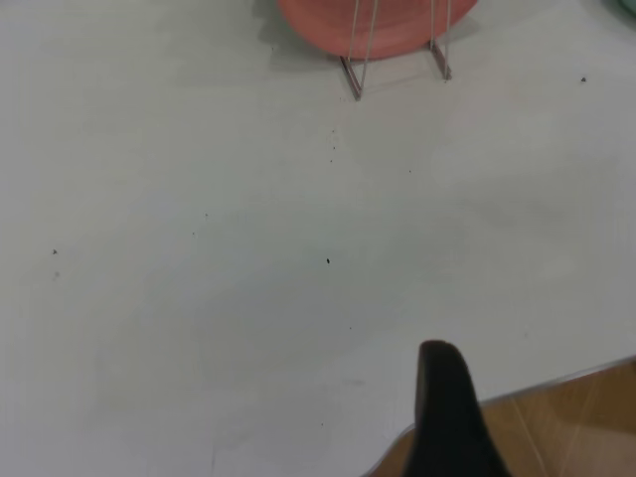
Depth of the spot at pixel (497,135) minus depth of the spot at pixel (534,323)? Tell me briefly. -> Just about 86 mm.
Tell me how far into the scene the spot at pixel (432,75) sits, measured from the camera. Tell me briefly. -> The camera is 526 mm from the spot at pixel (432,75).
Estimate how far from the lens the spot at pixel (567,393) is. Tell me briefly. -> The camera is 387 mm from the spot at pixel (567,393).
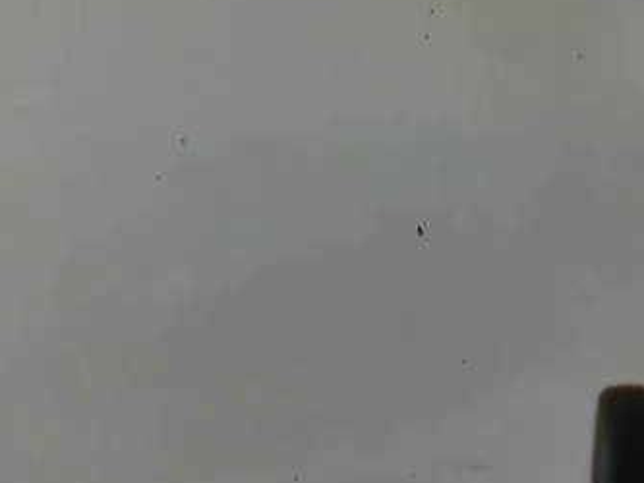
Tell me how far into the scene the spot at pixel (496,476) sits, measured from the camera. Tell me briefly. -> The camera is 387 mm from the spot at pixel (496,476).
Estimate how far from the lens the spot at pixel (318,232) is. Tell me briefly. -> The camera is 439 mm from the spot at pixel (318,232).
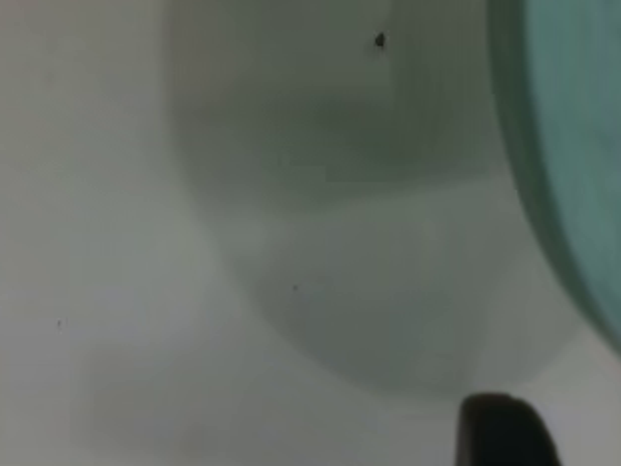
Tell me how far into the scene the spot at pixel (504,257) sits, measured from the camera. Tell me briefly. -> The camera is 324 mm from the spot at pixel (504,257).
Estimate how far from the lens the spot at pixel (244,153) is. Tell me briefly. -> The camera is 287 mm from the spot at pixel (244,153).
